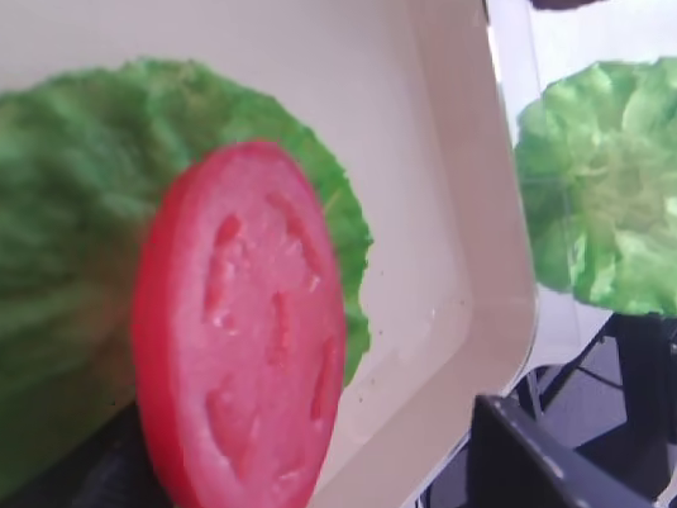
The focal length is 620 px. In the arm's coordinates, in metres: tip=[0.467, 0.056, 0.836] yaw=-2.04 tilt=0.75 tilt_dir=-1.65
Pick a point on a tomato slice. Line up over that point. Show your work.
Tomato slice: at (243, 394)
Spot straight below the gripper: (320, 417)
Error right in the picture ≈ -0.023 m
Error up in the picture ≈ 0.011 m
Picture right, in the arm's axes = (cos(yaw), sin(yaw)) = (cos(-2.04), sin(-2.04)) = (-0.452, -0.892)
Picture up, in the arm's axes = (-sin(yaw), cos(yaw)) = (0.892, -0.452)
Move = error right × picture right + error up × picture up = -0.023 × (-0.452, -0.892) + 0.011 × (0.892, -0.452) = (0.020, 0.016) m
New position = tip + move = (0.467, 0.056) + (0.020, 0.016) = (0.487, 0.072) m
Length of the move = √(0.020² + 0.016²) = 0.026 m
Lined up before moving (within 0.02 m)? 0.026 ≥ 0.02, so no
